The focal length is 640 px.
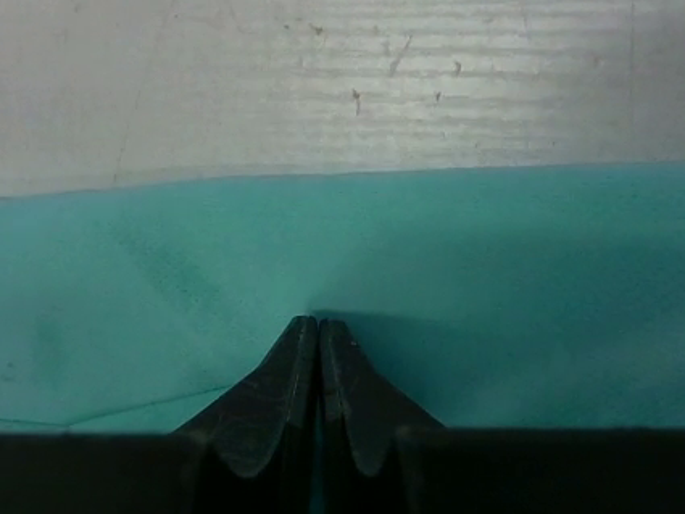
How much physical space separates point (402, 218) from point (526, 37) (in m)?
0.044

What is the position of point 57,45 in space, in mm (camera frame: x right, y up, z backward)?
(-77, 57, -166)

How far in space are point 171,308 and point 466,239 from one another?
0.075 metres

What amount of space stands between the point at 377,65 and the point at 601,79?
45 millimetres

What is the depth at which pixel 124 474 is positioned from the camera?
1.26 inches

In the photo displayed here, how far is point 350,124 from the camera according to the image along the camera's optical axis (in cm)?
14.1

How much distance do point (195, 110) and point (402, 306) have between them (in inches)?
2.73

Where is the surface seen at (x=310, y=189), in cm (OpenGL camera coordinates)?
(-0.7, 1.6, -14.5)

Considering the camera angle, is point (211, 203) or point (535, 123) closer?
point (535, 123)

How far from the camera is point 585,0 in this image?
11.9 centimetres

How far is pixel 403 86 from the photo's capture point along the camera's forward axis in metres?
0.135

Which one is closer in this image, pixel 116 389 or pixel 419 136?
pixel 419 136

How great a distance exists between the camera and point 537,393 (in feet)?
0.446

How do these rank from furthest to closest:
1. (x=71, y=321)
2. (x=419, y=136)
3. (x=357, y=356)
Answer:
(x=71, y=321), (x=419, y=136), (x=357, y=356)

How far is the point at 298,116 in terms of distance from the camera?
5.70 inches

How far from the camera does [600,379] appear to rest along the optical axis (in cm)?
13.1

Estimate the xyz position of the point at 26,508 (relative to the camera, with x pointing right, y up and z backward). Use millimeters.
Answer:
(-16, -12, -31)

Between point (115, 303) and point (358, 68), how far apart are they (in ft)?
0.278

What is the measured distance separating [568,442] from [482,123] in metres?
0.105

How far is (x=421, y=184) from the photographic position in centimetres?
13.6

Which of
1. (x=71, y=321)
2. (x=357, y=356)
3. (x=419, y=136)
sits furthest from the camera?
(x=71, y=321)

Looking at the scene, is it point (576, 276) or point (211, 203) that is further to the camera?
point (211, 203)

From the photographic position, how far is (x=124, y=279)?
0.521ft
